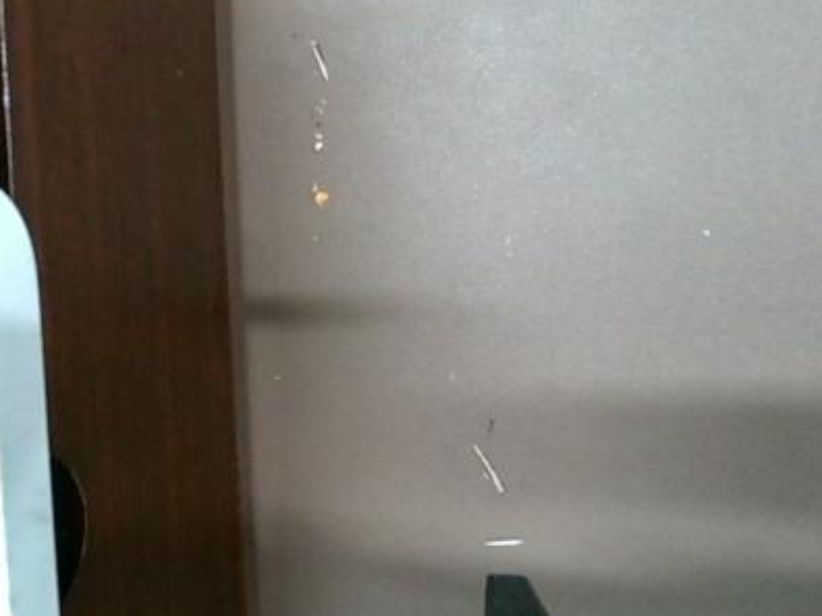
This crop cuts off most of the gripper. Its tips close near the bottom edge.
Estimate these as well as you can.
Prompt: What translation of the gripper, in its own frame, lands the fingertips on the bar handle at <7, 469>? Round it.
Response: 4 centimeters left, then 4 centimeters up, then 3 centimeters back

